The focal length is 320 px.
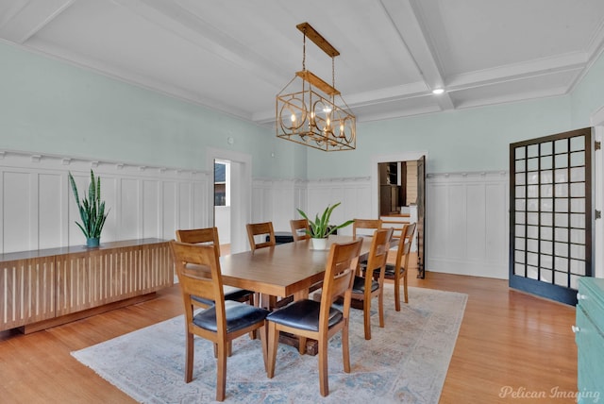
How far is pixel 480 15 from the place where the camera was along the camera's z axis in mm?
2658

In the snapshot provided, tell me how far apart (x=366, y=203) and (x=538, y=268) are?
2.69m

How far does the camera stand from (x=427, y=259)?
5.29m

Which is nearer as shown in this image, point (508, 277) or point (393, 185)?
point (508, 277)

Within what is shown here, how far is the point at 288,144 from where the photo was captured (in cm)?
632

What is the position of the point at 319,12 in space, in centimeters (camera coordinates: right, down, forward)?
(14, -153, 259)

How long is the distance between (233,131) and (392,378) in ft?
14.2

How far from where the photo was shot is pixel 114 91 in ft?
12.3

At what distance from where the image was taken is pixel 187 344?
2002 mm

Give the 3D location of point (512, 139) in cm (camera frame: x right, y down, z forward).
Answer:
(308, -92, 468)

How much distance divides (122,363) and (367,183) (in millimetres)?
4580

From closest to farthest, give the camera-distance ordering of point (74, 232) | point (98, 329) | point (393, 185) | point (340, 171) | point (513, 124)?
point (98, 329), point (74, 232), point (513, 124), point (340, 171), point (393, 185)

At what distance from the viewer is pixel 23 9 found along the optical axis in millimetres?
2447

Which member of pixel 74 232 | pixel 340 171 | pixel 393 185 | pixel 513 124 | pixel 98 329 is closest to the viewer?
pixel 98 329

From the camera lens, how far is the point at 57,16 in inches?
103

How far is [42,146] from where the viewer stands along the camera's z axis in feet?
10.4

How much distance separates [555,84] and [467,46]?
6.06 ft

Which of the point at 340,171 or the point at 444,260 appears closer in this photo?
the point at 444,260

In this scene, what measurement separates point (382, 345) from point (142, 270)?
2606 mm

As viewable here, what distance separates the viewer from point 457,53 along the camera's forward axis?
11.0 feet

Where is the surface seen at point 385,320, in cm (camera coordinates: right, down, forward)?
(79, 113, 305)

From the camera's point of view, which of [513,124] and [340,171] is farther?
[340,171]

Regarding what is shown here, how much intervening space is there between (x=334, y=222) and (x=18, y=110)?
15.6 feet
